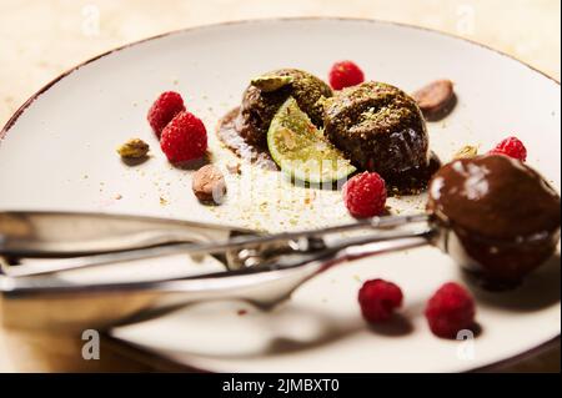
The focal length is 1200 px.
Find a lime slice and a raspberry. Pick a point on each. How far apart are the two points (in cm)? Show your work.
Lime slice: pixel (304, 147), depth ≈ 55.7 cm
Raspberry: pixel (450, 311), depth ≈ 45.3 cm
Offset in the image plane ≈ 8.5 cm
Depth offset = 55.7 - 45.3 = 10.4 cm
Total distance = √(offset in the image plane² + depth offset²) = √(8.5² + 10.4²) = 13.4 cm
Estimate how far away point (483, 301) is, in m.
0.466
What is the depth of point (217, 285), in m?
0.450
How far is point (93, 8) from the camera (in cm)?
72.9
